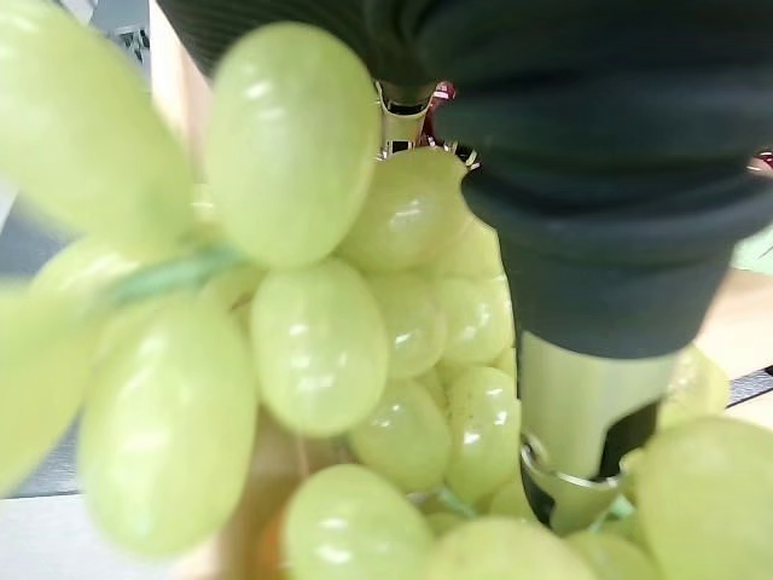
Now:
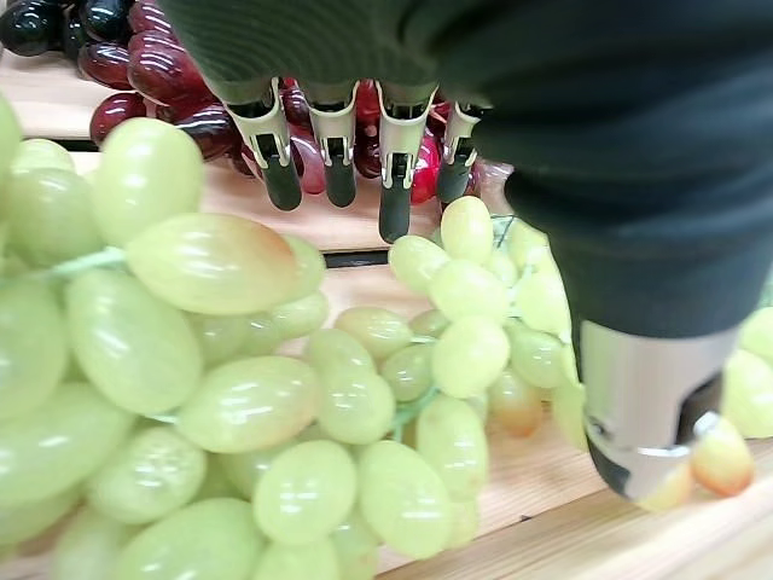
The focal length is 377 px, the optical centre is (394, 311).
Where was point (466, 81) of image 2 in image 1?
on the gripper
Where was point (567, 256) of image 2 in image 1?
on the gripper
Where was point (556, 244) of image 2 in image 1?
on the gripper
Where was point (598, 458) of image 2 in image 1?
on the gripper
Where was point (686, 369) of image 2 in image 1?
on the gripper
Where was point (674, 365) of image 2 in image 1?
on the gripper
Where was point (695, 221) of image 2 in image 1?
on the gripper
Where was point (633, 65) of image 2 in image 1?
on the gripper
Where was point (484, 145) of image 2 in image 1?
on the gripper
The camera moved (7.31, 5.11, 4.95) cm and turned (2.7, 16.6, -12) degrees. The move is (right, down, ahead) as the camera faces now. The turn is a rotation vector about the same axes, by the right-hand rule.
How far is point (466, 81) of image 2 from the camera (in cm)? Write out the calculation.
Match in image 1: it moves with the camera, so can't triangulate
Estimated depth ≈ 5.4 cm
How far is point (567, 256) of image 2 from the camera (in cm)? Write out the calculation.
Match in image 1: it moves with the camera, so can't triangulate
Estimated depth ≈ 6.5 cm
